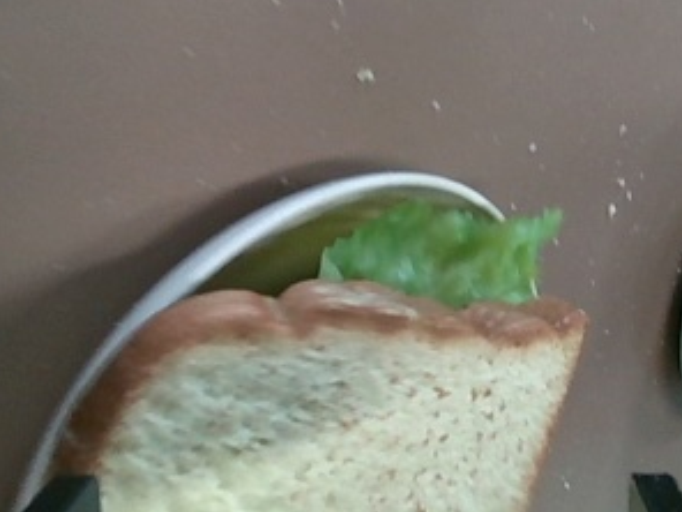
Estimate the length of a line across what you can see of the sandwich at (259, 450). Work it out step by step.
Physical size: about 12.5 cm
Endpoints: (58, 450), (544, 450)
Size in pixels = 544 - 58 = 486 px
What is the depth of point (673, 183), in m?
0.443
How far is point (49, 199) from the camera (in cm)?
20.4
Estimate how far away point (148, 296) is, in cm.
23.0
